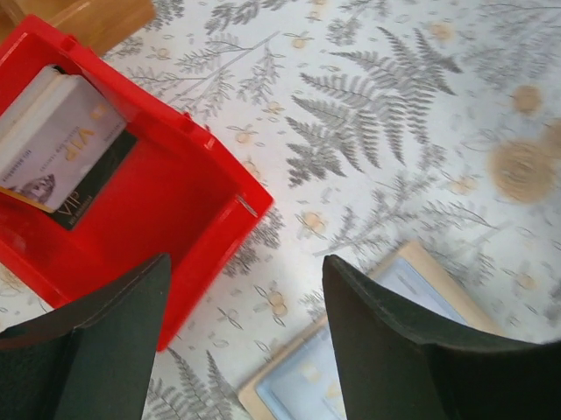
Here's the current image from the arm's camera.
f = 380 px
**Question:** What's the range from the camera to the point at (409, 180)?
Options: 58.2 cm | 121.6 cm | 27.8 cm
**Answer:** 27.8 cm

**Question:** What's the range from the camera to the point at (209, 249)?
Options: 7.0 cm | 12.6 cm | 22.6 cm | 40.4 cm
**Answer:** 22.6 cm

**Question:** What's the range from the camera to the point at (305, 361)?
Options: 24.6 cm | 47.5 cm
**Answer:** 24.6 cm

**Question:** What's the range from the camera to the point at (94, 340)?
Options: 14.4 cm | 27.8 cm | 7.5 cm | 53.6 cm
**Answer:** 7.5 cm

